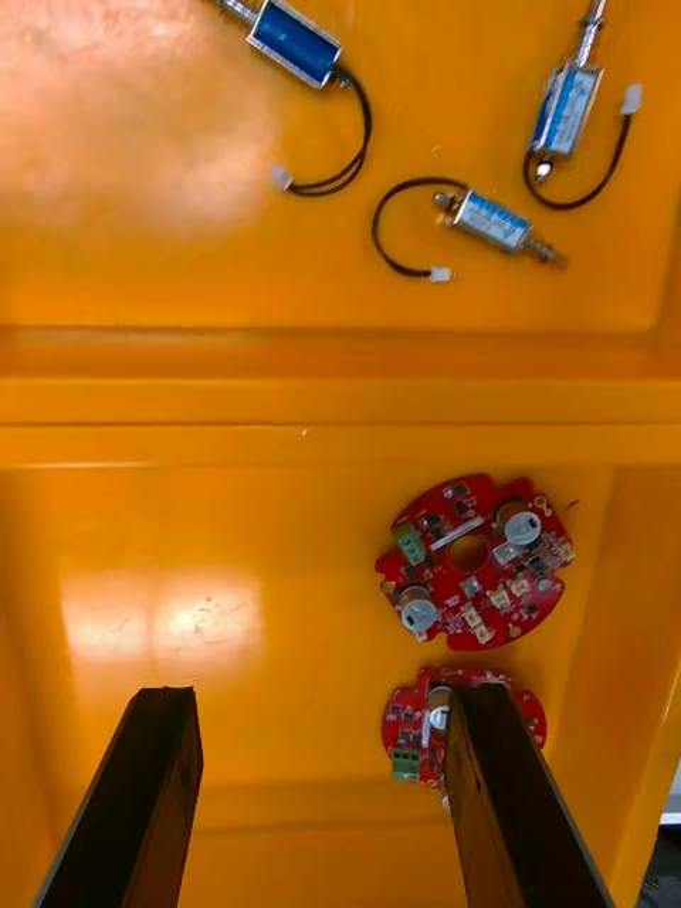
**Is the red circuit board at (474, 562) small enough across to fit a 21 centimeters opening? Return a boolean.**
true

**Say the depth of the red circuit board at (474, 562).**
10.9 inches.

